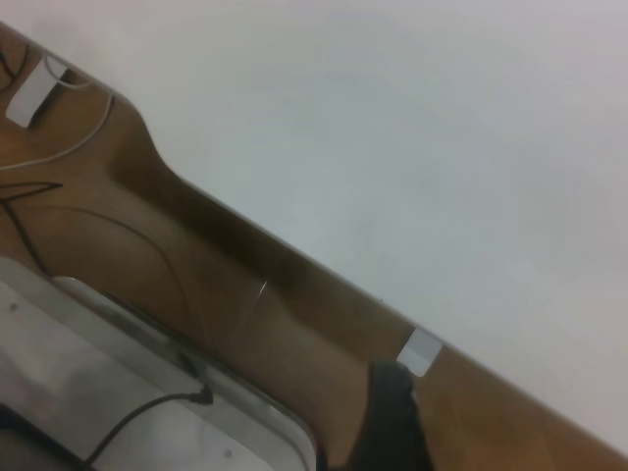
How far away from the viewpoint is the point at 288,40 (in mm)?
390

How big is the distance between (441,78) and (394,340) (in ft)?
3.41

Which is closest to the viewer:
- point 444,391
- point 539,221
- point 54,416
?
point 539,221

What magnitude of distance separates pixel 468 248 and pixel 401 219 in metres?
0.04

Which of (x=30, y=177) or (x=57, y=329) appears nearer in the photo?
(x=57, y=329)

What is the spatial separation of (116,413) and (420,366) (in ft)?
2.68

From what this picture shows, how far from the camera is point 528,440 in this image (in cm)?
129.9

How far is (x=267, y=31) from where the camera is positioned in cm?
39.2

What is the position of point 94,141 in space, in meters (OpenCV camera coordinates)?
(-0.529, -0.245, 1.486)

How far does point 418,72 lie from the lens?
1.248 ft

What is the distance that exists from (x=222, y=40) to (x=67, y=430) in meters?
0.49

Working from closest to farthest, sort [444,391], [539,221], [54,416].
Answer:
[539,221] → [54,416] → [444,391]

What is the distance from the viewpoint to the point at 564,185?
36.3 centimetres

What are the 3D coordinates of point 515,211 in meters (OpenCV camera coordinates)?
(0.125, -0.018, 0.364)

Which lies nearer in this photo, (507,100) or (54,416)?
(507,100)

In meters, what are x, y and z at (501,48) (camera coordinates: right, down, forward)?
(0.121, -0.120, 0.377)

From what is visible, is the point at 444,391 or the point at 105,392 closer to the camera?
the point at 105,392

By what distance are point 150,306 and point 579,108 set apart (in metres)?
1.18

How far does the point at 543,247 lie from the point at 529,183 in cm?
4.0

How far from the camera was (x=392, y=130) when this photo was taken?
1.236ft

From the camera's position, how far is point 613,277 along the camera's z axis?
0.35 meters

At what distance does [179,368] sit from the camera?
0.71 metres

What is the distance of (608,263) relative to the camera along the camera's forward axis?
13.96 inches
